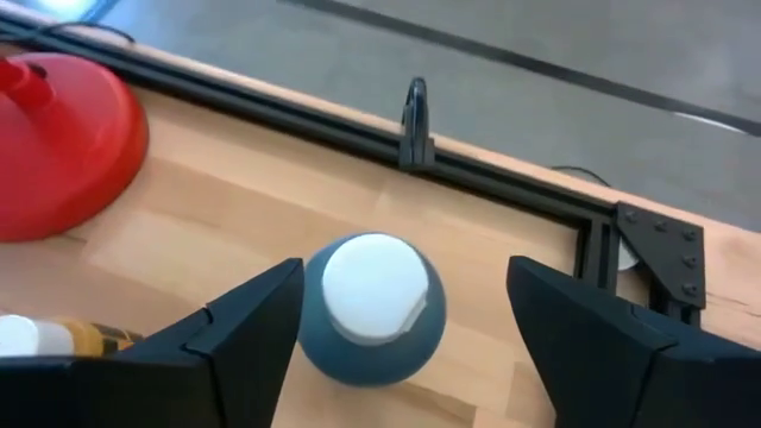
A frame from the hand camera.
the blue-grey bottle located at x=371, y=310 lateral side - left
